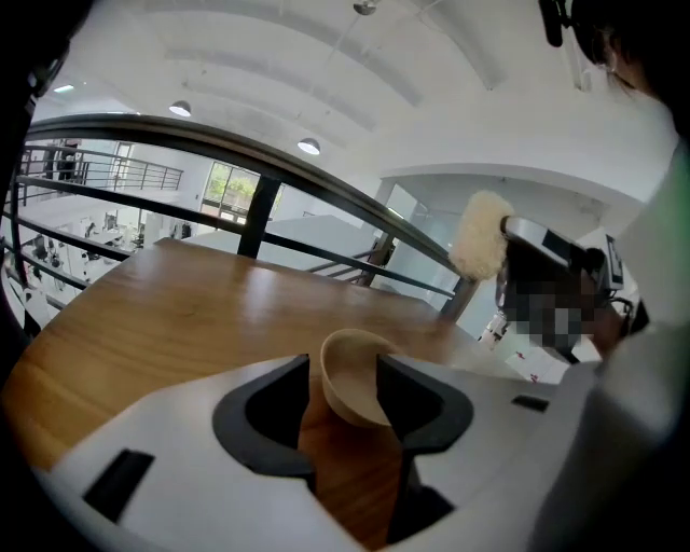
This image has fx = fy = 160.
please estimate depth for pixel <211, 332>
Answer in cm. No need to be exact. 15 cm
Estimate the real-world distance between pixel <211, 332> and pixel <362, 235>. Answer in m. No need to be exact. 2.46 m
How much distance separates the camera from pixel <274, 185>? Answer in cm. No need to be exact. 40 cm
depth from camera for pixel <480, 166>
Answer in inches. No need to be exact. 50 in
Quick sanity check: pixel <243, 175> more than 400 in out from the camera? no
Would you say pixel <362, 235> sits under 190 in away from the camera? yes
